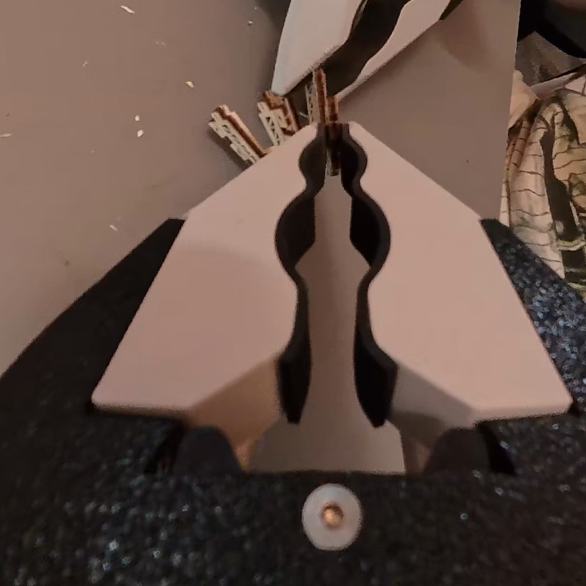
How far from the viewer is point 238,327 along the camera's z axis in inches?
3.12

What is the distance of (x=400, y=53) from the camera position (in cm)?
22.4

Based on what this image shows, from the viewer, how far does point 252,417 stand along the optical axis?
76mm

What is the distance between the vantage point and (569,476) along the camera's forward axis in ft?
0.200

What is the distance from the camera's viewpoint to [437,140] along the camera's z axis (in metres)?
0.233

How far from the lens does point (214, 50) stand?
16.9 cm

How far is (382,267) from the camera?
0.283ft

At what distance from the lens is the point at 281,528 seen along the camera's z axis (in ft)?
0.185

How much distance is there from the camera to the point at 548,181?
0.295 meters
